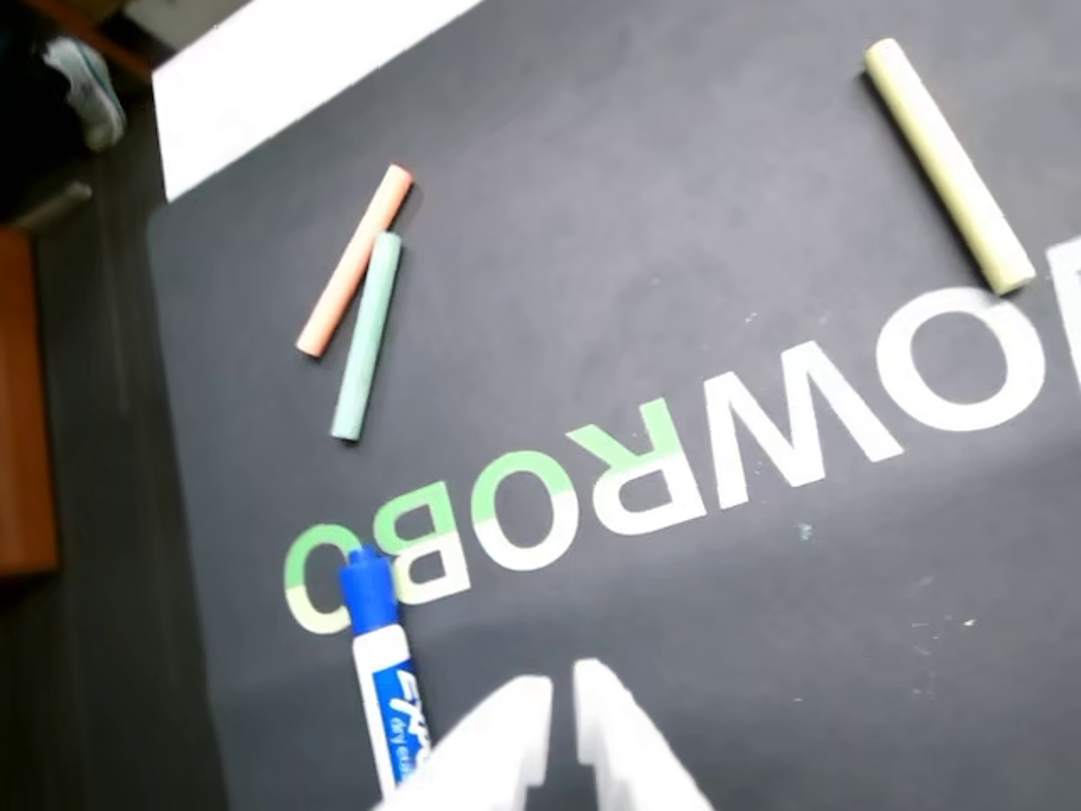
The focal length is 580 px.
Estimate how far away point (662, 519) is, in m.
0.182
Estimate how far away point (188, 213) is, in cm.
27.7
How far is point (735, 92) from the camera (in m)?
0.193
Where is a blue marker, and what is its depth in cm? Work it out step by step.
Location: (396, 722)
Edges: (356, 675), (411, 664)
Size in pixels = √((411 - 356)² + (675 - 664)²) = 56 px
Actual size ≈ 1.8 cm
Depth = focal length × actual size / size in pixels = 580 × 1.8 / 56 = 18.6 cm
